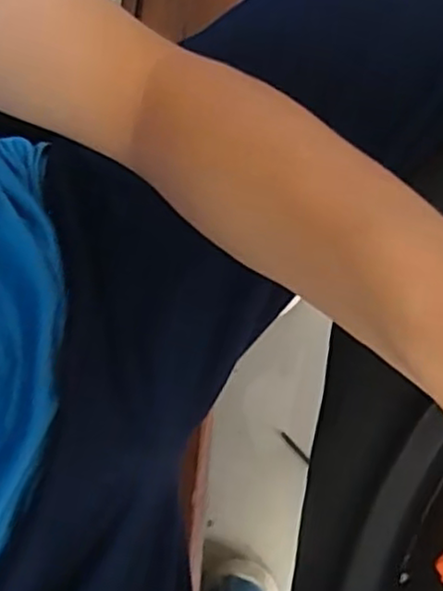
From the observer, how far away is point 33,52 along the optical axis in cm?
27.2

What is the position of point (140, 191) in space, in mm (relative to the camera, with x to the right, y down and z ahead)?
(-51, -67, 430)

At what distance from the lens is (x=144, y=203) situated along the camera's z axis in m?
0.433

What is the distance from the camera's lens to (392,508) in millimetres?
358

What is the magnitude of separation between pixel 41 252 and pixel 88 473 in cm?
13.4

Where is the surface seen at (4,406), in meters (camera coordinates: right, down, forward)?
(-0.117, 0.058, 0.396)

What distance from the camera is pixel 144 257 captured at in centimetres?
44.0

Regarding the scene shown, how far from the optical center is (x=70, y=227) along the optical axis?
0.440 metres

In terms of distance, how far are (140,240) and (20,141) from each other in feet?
0.429

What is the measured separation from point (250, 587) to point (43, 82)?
58.5 centimetres

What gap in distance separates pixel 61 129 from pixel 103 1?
0.063 metres

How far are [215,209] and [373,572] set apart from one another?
0.213 metres

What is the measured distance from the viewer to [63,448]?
0.429 meters

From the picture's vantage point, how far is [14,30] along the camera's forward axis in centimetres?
26.0

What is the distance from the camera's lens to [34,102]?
30.3 centimetres

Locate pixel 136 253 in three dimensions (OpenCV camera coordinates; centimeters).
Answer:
(-5.3, -2.8, 43.9)

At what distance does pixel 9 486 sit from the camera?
39.1 centimetres

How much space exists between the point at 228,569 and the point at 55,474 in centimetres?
37.3
